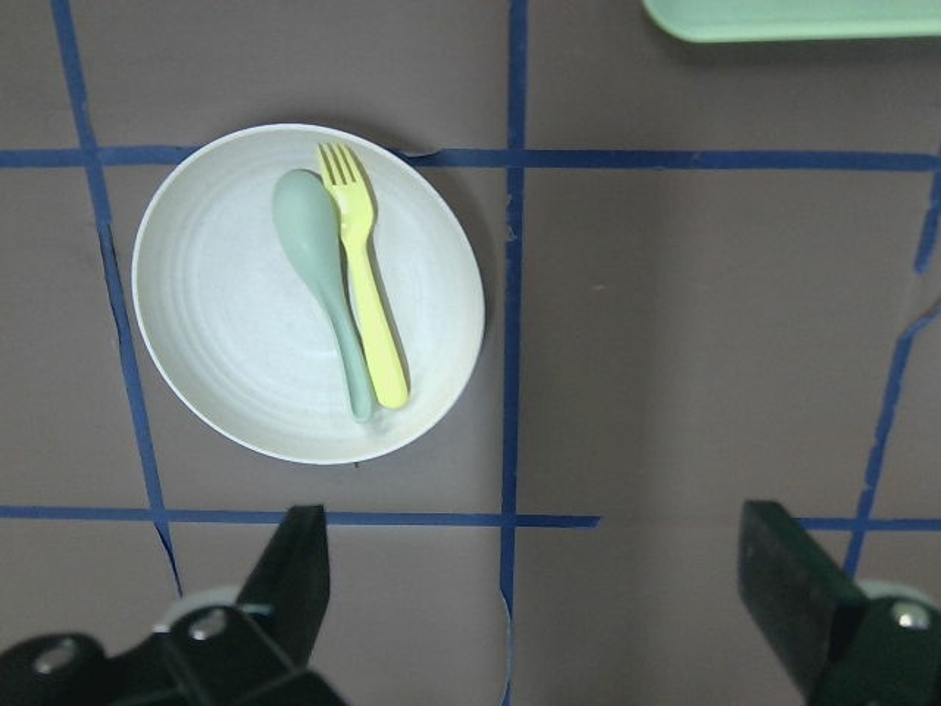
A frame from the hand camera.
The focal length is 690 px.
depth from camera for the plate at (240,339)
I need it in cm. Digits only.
42.1
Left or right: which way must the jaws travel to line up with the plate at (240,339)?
left
